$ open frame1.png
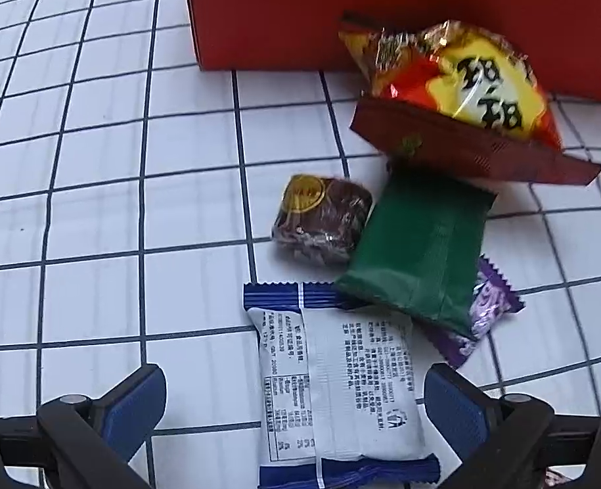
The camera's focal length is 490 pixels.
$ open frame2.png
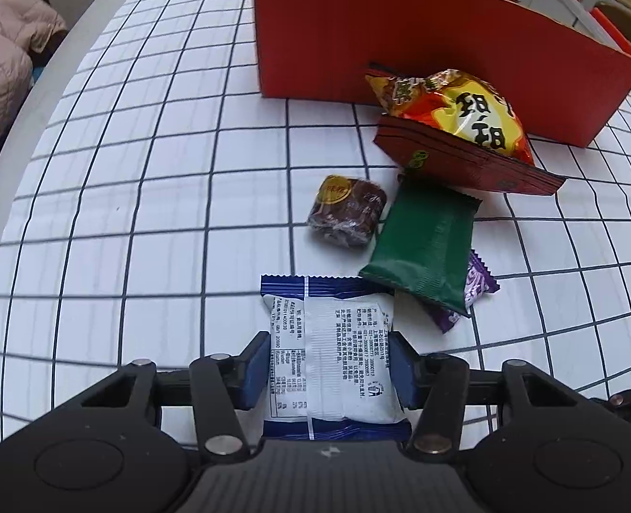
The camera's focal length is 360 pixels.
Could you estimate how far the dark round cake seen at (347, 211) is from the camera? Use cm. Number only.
17.4
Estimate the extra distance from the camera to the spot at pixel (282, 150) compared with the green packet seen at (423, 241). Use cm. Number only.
5.3
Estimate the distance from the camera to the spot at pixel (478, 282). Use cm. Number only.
17.6
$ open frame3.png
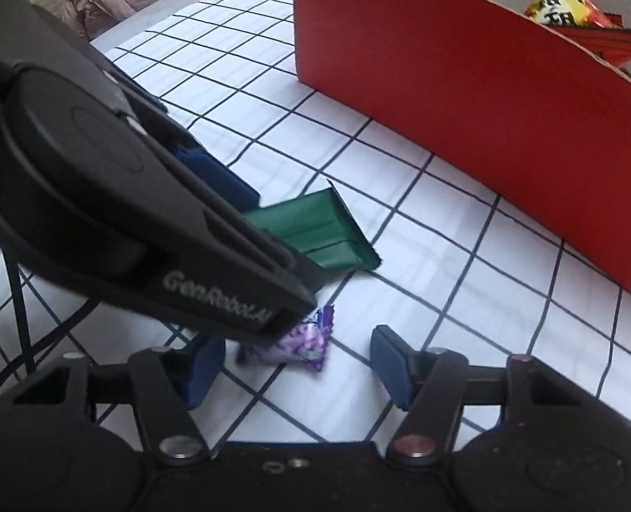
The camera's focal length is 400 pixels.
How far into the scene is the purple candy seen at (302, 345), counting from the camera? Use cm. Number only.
16.0
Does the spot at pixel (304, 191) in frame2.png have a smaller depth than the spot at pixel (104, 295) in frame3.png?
nope
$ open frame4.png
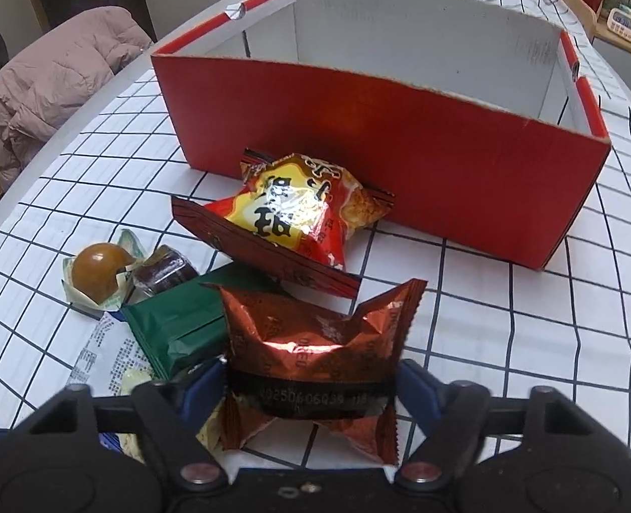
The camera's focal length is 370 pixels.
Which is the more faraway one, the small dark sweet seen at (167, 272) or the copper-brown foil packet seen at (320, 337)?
small dark sweet
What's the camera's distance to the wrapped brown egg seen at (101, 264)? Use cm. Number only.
21.1
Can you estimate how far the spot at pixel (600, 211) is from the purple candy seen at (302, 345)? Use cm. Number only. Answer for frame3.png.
16.4
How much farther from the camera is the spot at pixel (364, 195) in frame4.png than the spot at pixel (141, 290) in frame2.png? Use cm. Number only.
3.8
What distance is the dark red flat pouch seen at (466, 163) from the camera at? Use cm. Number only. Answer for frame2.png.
16.9
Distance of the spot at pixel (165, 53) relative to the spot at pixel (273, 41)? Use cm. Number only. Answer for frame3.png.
9.7
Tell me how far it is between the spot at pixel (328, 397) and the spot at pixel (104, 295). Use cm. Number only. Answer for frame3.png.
12.0
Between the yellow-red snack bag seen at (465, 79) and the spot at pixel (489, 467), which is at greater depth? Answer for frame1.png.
yellow-red snack bag seen at (465, 79)
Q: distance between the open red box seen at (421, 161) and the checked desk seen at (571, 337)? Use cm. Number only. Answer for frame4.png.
14.3
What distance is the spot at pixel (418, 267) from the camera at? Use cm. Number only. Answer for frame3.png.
19.1
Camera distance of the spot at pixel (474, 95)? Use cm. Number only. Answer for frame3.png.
17.8
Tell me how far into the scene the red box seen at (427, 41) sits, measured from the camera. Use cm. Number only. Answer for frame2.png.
18.1
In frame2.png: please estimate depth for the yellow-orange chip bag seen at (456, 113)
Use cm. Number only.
16.4
